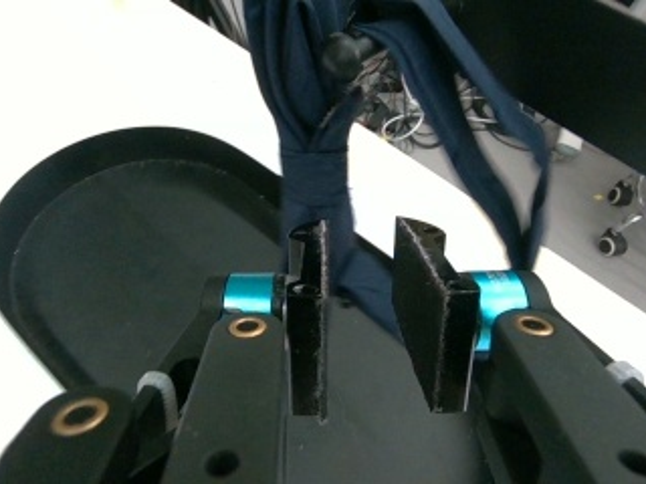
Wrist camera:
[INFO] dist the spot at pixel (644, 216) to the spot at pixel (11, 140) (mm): 1422
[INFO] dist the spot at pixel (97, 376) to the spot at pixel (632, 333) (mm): 319
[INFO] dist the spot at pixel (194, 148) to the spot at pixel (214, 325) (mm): 243
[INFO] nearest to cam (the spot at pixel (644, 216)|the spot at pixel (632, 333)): spot at pixel (632, 333)
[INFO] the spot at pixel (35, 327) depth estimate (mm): 223
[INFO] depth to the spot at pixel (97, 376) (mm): 214
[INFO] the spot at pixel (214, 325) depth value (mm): 69
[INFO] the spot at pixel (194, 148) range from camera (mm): 290
